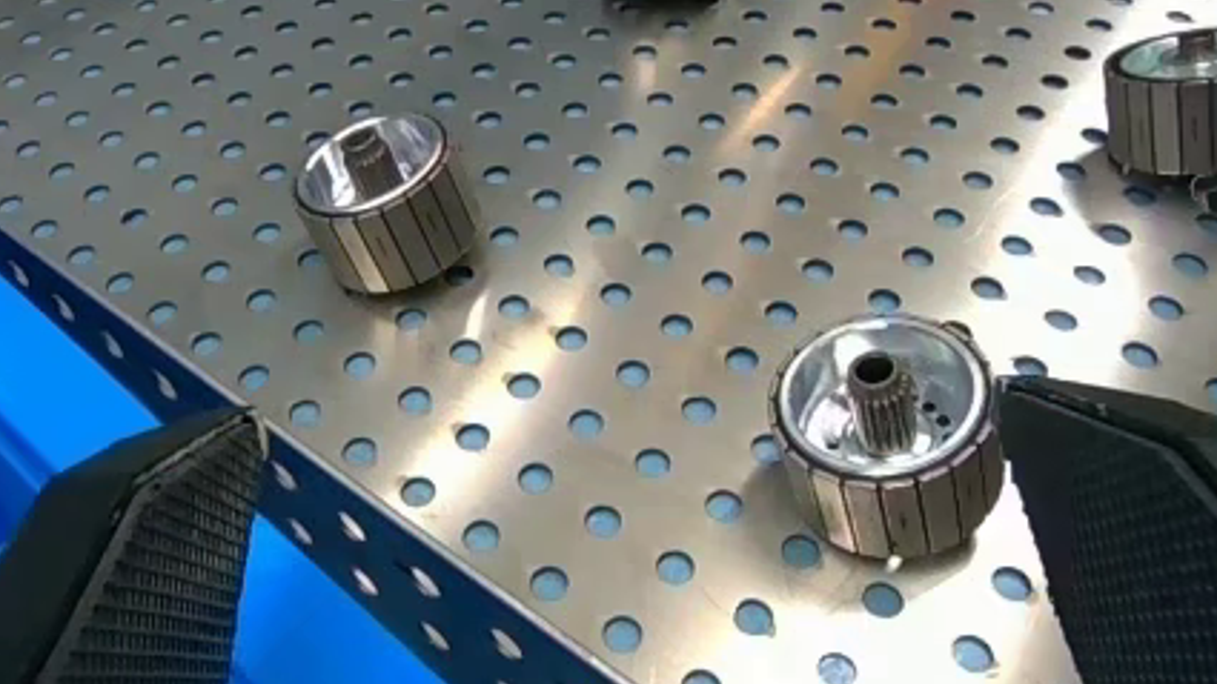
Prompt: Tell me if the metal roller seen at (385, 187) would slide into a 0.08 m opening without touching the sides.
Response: yes

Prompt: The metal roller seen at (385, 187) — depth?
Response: 0.253 m

